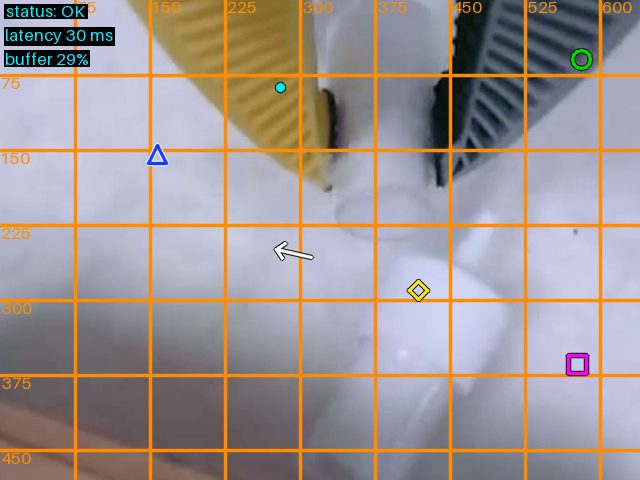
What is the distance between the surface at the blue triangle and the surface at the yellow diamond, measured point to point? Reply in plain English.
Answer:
~0.068 metres
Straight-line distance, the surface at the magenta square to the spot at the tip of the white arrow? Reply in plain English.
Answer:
Approximately 0.066 metres.
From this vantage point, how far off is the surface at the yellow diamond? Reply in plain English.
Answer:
It's 0.128 metres away.
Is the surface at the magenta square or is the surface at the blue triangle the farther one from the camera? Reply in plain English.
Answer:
The surface at the blue triangle is more distant.
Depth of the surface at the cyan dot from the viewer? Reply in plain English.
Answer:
That's 0.106 metres.
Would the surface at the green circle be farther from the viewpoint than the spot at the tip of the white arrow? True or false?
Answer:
False
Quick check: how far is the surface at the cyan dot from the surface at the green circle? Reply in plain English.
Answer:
It's about 0.047 metres.
